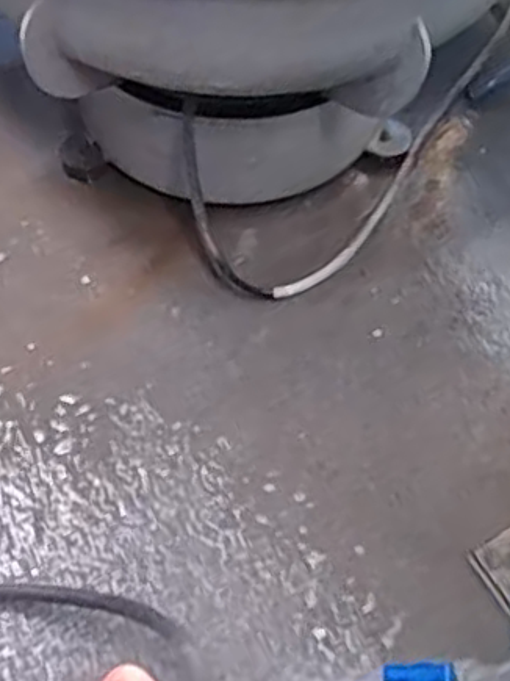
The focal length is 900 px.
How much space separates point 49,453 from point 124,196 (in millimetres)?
526

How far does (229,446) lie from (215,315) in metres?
0.236

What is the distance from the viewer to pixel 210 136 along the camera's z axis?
1.528 m

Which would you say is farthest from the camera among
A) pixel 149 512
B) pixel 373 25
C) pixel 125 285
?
pixel 125 285

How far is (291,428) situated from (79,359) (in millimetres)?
378

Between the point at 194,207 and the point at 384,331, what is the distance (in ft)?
1.326

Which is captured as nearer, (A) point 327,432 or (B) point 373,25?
(B) point 373,25

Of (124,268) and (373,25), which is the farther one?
(124,268)

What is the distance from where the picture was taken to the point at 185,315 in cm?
160.6

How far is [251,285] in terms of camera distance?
163.8 cm

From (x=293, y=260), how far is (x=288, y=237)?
0.052 meters

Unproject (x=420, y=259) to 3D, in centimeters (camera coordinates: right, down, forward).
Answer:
(30.8, -15.5, 171.0)

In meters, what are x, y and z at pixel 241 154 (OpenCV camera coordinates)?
(-0.023, -0.332, 1.583)

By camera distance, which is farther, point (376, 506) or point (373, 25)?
point (376, 506)

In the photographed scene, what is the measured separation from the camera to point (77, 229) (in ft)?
5.545

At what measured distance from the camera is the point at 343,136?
5.277ft

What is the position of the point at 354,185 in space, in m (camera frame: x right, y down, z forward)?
(0.199, -0.310, 1.796)

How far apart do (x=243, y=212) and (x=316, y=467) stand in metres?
0.499

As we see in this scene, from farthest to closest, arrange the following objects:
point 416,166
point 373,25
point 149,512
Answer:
point 416,166 → point 149,512 → point 373,25

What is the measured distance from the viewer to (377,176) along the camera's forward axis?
5.935ft

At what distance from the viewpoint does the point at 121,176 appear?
1.770 meters

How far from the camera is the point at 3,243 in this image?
166.2cm

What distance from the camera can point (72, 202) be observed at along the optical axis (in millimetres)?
1722
